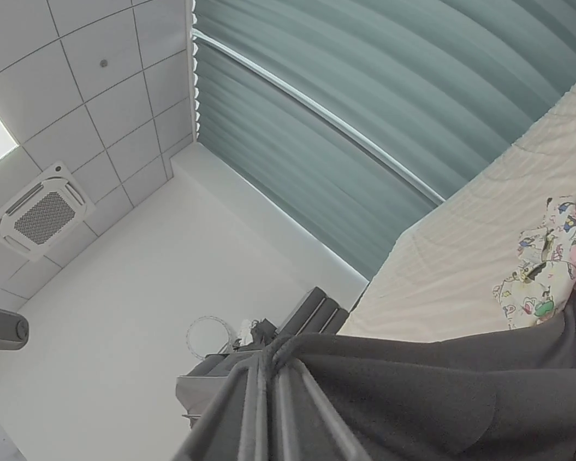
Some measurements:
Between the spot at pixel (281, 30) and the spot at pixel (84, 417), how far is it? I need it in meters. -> 4.17m
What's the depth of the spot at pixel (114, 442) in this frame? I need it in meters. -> 2.29m
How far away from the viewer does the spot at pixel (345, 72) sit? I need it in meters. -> 1.72m
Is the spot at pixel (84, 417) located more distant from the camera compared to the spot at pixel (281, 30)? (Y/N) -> Y
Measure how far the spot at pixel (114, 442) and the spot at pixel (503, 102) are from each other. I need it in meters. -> 4.35m
